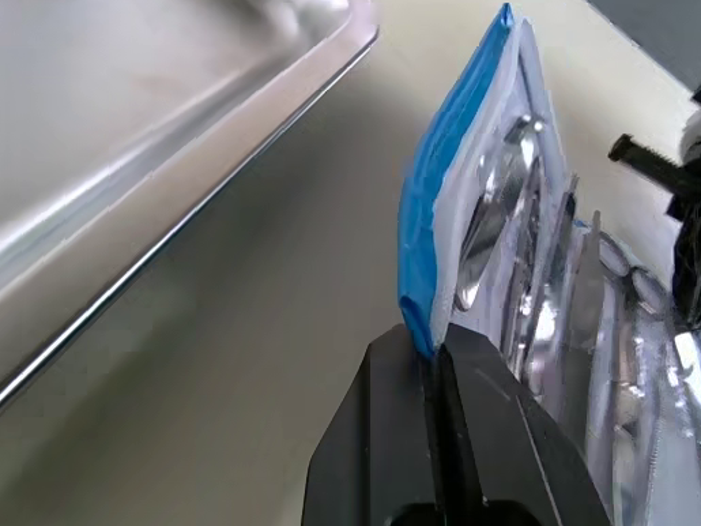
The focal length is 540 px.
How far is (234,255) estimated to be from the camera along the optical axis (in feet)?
0.410

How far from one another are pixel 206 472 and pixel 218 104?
100 millimetres

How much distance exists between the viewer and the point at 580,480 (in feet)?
0.191

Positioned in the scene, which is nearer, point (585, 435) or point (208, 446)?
point (208, 446)

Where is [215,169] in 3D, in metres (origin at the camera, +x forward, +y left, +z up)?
(0.127, 0.031, 0.022)

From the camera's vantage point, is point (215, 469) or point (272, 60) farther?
point (272, 60)

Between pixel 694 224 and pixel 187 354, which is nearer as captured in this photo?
pixel 187 354

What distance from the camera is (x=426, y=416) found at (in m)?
0.066

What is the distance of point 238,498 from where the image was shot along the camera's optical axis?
9.9cm

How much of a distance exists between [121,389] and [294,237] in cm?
5.7

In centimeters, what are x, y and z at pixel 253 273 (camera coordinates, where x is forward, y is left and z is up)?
(12.6, 2.2, -0.2)

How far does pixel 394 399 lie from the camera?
0.067 metres

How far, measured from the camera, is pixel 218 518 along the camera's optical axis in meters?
0.095

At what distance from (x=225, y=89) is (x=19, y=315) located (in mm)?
93

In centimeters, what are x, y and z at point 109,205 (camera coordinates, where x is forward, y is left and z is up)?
(10.6, 4.7, 1.1)

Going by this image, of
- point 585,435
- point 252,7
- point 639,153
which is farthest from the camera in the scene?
point 639,153

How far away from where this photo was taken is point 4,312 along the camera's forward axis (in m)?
0.088

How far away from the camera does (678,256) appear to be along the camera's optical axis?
0.239 m

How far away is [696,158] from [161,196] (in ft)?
0.779

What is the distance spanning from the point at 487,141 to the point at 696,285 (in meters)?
0.161

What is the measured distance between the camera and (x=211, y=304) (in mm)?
116

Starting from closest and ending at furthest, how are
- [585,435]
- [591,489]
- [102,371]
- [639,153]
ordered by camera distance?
[591,489] < [102,371] < [585,435] < [639,153]

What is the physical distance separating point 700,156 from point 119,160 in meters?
0.242
